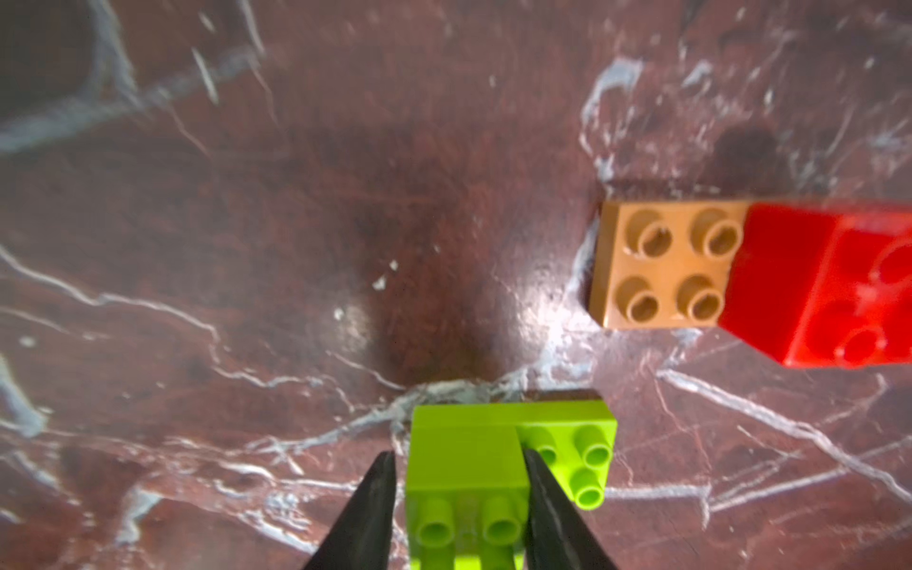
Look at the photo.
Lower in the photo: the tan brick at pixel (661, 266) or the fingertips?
the fingertips
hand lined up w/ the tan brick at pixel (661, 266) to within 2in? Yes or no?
no
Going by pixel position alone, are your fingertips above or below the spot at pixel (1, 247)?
below
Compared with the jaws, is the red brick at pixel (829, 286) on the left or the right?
right
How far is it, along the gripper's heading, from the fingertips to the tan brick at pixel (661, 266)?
1.2cm
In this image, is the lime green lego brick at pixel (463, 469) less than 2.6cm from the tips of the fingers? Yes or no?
yes
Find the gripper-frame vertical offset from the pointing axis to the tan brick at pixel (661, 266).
5.5cm up
